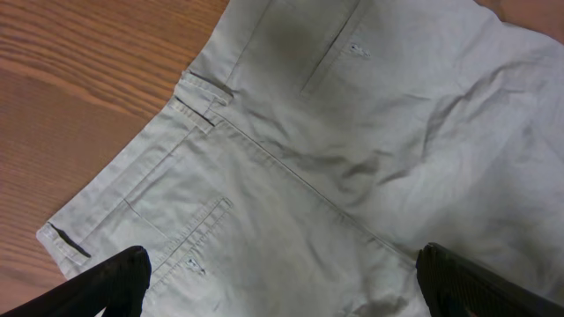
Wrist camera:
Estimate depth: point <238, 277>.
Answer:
From where the picture was taken, point <238, 277> is about 0.306 m away.
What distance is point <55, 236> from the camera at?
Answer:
The distance from the camera to point <55, 236> is 0.287 m.
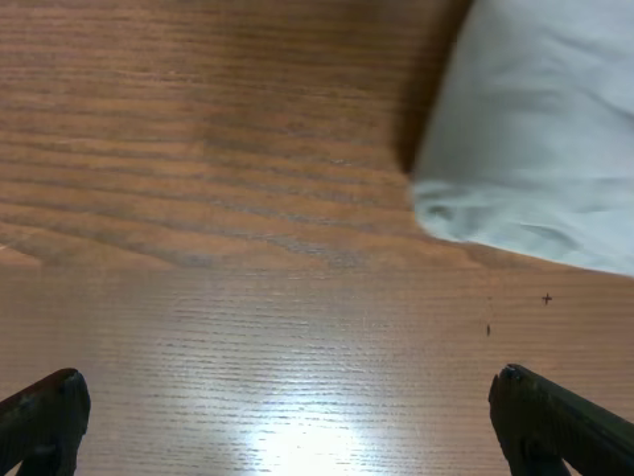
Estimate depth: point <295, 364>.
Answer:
From where the picture was taken, point <295, 364> is about 0.249 m away.
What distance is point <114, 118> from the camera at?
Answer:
The distance from the camera to point <114, 118> is 0.232 m.
